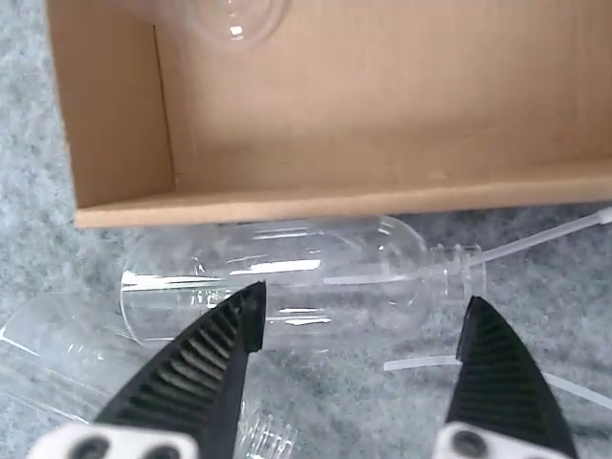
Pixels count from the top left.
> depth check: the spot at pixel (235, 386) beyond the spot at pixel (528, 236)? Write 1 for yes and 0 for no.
0
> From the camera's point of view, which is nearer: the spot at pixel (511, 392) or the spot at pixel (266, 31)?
The spot at pixel (511, 392).
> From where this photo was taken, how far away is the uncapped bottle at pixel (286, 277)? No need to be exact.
Roughly 0.17 m.
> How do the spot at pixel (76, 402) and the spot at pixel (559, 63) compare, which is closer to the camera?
The spot at pixel (559, 63).
